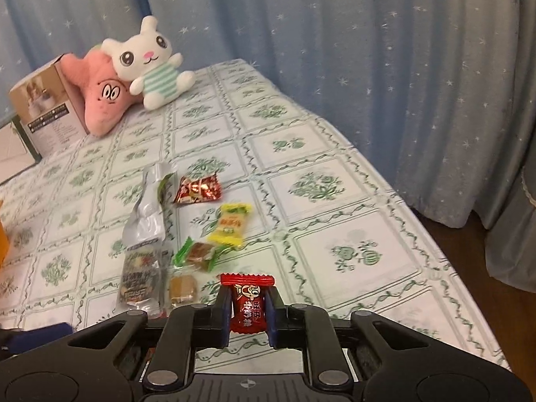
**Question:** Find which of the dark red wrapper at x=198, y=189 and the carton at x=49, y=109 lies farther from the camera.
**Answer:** Probably the carton.

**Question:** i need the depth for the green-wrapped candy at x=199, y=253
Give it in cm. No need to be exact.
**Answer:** 24 cm or so.

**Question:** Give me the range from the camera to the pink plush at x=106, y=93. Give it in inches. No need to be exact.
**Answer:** About 19 in.

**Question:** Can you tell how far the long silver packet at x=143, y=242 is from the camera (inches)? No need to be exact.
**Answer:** About 10 in from the camera.

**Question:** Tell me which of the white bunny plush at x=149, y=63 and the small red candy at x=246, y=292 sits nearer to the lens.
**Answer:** The nearer one is the small red candy.

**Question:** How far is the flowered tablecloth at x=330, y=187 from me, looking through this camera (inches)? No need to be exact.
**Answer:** That's 11 in.

